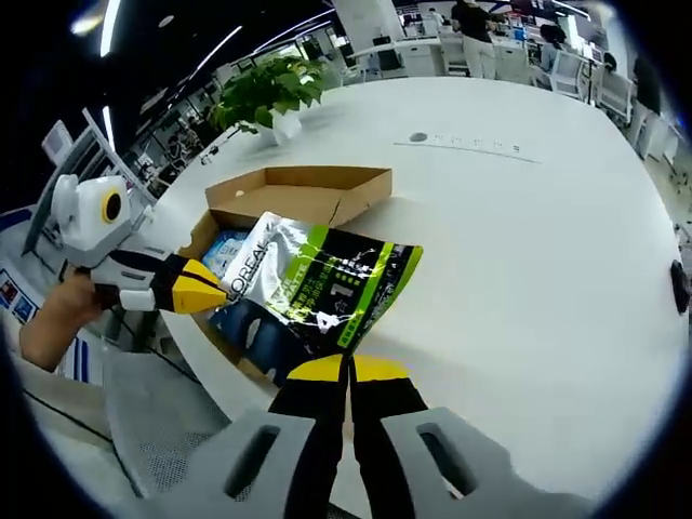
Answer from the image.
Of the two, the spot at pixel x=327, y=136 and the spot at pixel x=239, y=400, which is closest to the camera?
spot at pixel x=239, y=400

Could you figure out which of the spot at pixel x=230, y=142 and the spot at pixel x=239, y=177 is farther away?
spot at pixel x=230, y=142

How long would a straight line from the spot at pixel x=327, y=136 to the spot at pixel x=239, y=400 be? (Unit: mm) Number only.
621

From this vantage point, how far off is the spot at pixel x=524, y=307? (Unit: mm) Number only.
186

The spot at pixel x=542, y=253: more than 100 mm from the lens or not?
Yes

